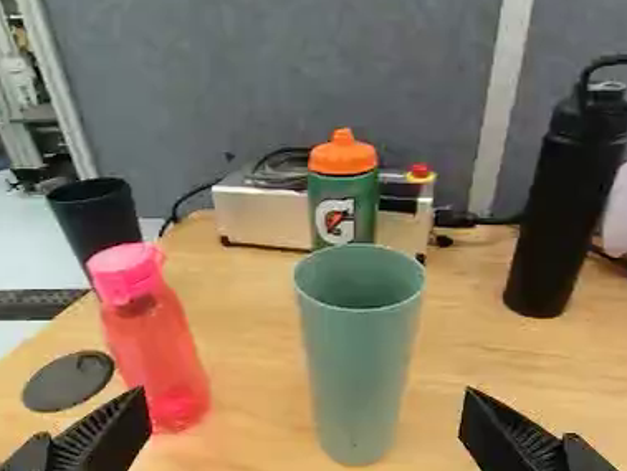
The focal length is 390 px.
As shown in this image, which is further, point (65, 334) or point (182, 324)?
point (65, 334)

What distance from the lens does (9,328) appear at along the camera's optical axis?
158.4 centimetres

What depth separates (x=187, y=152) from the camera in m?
0.854

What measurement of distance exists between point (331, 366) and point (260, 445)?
5.18 inches

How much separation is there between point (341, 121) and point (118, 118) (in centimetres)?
46.7

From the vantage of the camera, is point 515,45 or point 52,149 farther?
point 52,149

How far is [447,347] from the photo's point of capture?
423 mm

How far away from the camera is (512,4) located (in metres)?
0.624

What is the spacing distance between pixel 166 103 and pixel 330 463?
0.748 m

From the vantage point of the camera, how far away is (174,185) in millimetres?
894

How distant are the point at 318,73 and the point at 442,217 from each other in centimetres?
33.1

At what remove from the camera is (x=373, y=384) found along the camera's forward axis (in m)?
0.252

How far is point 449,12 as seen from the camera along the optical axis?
2.133 feet

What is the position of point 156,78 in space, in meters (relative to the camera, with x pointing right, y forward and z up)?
(-0.300, 0.807, 0.293)

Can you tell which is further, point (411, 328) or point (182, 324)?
point (182, 324)

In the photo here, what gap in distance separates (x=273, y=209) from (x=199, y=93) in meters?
0.322

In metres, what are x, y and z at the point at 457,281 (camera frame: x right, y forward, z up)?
(0.198, 0.543, -0.065)

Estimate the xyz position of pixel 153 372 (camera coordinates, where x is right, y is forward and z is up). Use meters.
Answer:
(-0.132, 0.305, -0.112)

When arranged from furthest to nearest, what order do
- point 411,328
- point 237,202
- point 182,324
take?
point 237,202, point 182,324, point 411,328

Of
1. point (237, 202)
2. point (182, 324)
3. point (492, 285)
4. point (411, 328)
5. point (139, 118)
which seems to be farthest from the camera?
point (139, 118)

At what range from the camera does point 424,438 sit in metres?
0.317

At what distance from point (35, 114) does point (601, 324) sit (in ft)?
12.257

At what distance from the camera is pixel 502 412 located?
14.4 cm
